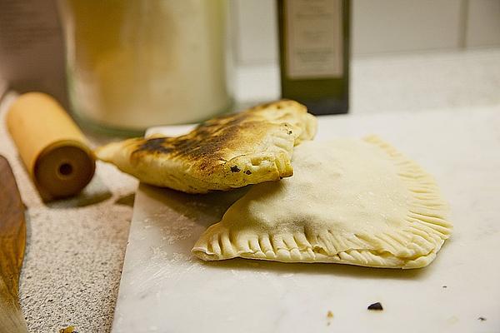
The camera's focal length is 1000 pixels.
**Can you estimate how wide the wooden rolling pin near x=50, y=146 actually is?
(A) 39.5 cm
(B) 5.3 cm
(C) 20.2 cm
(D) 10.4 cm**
(B) 5.3 cm

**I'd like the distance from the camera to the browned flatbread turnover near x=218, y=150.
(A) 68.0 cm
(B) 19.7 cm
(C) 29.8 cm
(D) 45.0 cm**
(A) 68.0 cm

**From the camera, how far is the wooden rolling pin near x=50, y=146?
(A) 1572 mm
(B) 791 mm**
(B) 791 mm

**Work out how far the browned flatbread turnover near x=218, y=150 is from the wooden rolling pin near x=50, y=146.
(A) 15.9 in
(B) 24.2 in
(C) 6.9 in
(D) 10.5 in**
(C) 6.9 in

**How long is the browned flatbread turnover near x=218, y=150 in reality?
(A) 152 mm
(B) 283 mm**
(A) 152 mm

